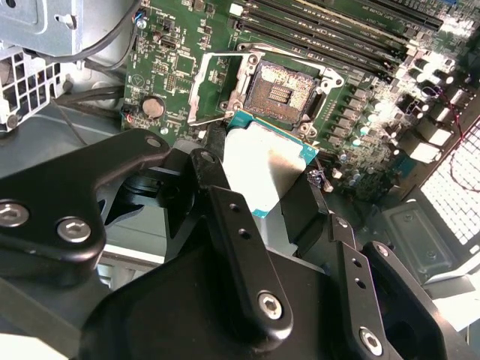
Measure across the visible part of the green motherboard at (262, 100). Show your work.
Actual size ≈ 31.9 cm
Edge pixels: (125, 100), (468, 100)
Apparent size = 468 - 125 = 343 px
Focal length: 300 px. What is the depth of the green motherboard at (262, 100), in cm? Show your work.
Distance from the camera = focal length · actual size / apparent size = 300 · 31.9 / 343 = 27.9 cm
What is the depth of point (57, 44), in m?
0.184
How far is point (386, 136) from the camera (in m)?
0.305
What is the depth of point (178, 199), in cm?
11.0
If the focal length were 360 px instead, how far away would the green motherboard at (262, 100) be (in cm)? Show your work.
Distance from the camera = focal length · actual size / apparent size = 360 · 31.9 / 343 = 33.5 cm
